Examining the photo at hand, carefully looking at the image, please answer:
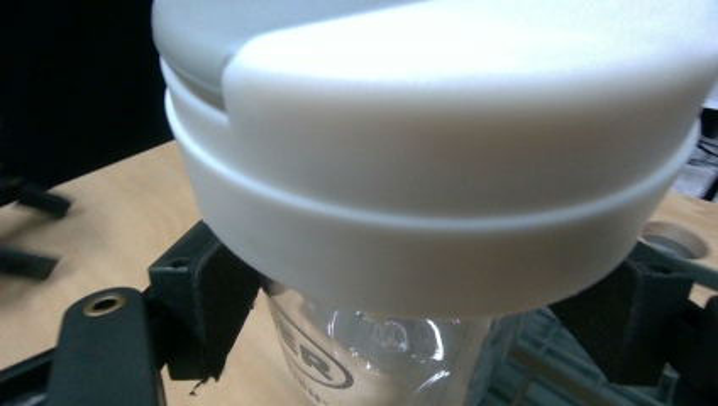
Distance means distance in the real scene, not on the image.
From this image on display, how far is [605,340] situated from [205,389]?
0.232 metres

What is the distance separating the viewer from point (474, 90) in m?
0.037

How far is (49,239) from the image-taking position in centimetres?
35.6

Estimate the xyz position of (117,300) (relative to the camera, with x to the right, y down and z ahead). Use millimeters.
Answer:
(-42, 17, 63)

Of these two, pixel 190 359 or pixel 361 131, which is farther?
pixel 190 359

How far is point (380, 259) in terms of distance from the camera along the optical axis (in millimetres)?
47

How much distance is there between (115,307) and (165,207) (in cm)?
37.4

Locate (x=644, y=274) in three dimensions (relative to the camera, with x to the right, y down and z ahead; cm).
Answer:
(5.1, 1.3, 6.5)

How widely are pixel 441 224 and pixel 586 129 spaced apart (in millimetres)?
18

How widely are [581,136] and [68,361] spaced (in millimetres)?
72

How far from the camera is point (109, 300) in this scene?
0.209ft

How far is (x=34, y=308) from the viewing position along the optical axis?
0.285 metres

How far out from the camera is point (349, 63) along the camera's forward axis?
3.8cm

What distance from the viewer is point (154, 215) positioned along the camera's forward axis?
387mm

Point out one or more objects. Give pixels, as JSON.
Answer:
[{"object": "jar", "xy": [398, 356]}]

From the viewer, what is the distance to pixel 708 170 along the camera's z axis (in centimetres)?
140.9

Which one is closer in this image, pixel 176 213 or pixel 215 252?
pixel 215 252

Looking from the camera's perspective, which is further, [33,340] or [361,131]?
[33,340]
